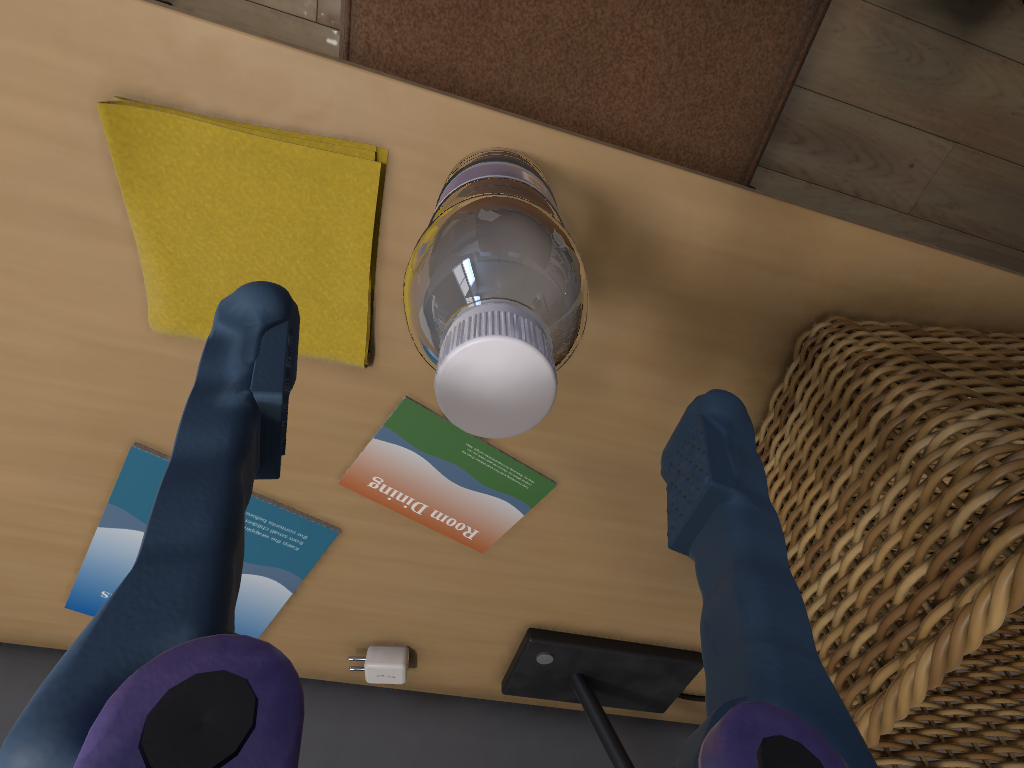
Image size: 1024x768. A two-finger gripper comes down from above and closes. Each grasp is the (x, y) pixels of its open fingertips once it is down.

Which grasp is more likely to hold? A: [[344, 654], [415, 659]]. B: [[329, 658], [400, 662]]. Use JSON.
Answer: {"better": "A", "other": "finger_hits_object"}

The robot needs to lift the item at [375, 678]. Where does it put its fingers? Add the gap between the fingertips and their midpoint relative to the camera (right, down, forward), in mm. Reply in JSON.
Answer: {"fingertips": [[345, 647], [413, 666]], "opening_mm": 77, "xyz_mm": [-139, 290, 538]}

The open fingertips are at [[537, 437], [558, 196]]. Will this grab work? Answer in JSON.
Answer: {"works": true}

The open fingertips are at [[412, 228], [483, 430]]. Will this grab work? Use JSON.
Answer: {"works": true}

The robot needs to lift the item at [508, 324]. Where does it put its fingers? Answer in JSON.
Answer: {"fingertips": [[405, 331], [586, 330]]}

